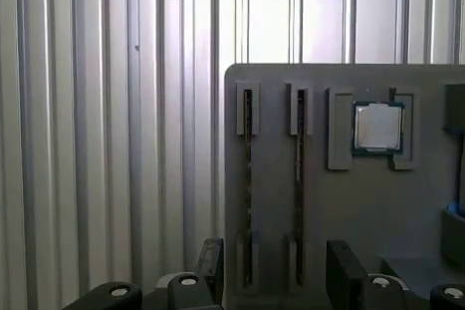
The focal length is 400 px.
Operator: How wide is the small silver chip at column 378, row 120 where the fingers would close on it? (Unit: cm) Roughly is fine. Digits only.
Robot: 3
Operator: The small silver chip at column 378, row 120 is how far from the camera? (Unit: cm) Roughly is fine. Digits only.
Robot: 27
